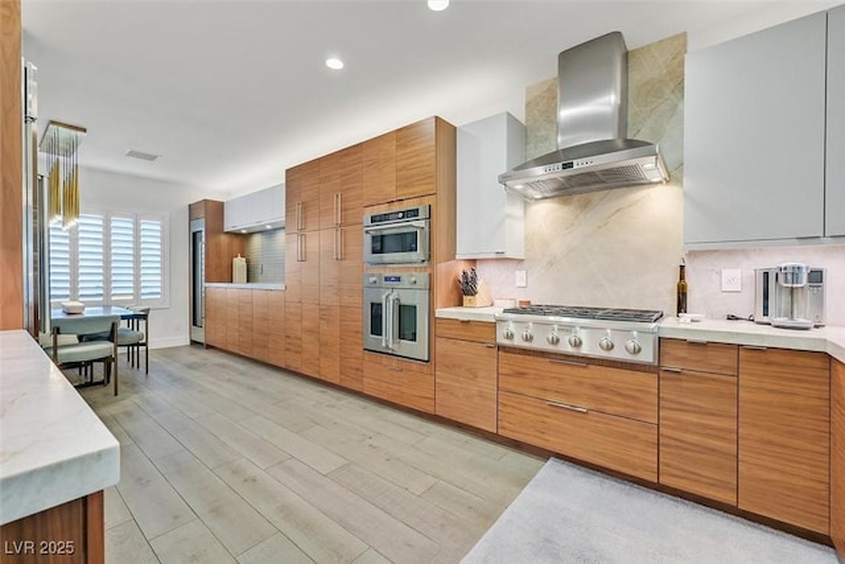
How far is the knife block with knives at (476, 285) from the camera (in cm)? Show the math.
Endpoints: (474, 266), (474, 307)
Actual span: about 32.3 cm
Span in pixels = 307 - 266 = 41 px
Focal length: about 380 px
Depth = focal length * actual span / span in pixels = 380 * 32.3 / 41 = 299.4 cm
